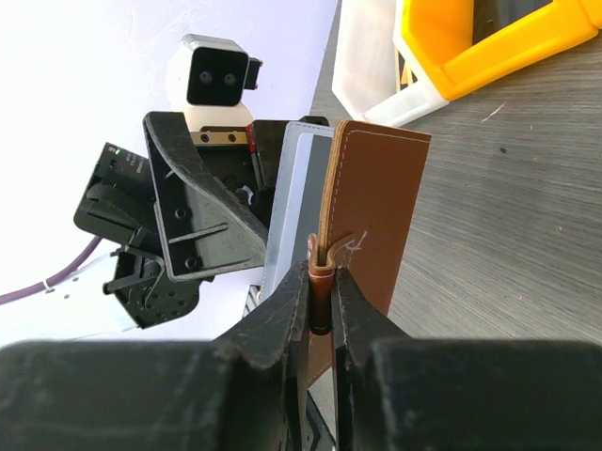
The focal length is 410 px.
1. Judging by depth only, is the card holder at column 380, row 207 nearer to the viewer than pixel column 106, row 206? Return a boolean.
True
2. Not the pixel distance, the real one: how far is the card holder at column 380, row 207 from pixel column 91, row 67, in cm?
65.1 centimeters.
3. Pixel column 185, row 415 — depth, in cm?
3.1 centimeters.
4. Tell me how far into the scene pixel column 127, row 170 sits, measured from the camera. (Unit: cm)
31.0 centimeters.
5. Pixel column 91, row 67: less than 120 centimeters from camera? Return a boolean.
True
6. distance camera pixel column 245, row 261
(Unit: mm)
205 millimeters.
